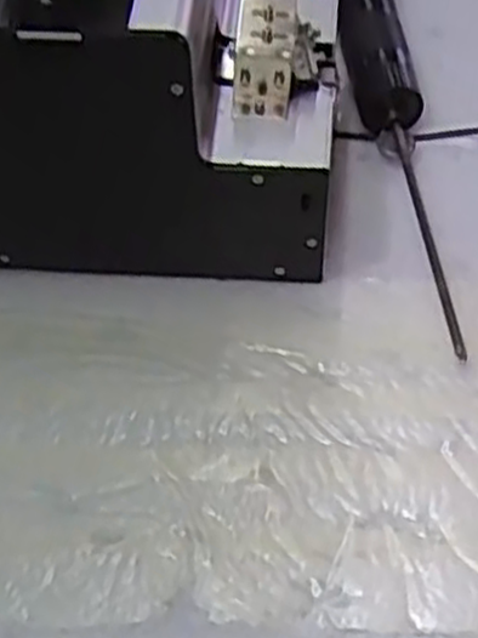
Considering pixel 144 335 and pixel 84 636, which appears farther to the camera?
pixel 144 335

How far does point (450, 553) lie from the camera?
1.230ft

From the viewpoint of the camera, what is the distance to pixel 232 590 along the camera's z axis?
370 millimetres

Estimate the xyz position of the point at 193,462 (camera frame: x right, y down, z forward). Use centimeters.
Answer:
(-2.0, 6.2, 40.4)

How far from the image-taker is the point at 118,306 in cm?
45.5

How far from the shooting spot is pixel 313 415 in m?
0.416

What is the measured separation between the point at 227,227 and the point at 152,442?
4.10 inches

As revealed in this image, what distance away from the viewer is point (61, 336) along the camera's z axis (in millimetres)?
450

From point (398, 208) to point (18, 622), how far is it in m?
0.266

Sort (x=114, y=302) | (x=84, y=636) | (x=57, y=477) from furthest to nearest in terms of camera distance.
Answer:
(x=114, y=302)
(x=57, y=477)
(x=84, y=636)

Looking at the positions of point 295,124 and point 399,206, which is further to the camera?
point 399,206

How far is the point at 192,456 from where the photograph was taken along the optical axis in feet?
1.332

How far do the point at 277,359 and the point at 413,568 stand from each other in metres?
0.114

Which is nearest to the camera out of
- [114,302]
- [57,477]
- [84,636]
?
[84,636]

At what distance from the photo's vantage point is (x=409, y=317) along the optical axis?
17.58 inches

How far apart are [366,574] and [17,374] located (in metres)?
0.184

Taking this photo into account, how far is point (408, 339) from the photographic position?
43.7 cm

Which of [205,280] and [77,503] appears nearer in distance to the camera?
[77,503]

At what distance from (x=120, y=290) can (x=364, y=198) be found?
13.4cm

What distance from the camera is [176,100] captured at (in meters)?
0.382

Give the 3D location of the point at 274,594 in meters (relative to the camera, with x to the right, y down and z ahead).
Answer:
(0.014, 0.109, 0.368)

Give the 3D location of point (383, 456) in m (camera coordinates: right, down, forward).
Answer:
(0.062, 0.059, 0.403)

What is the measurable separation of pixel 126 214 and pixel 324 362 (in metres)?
0.113
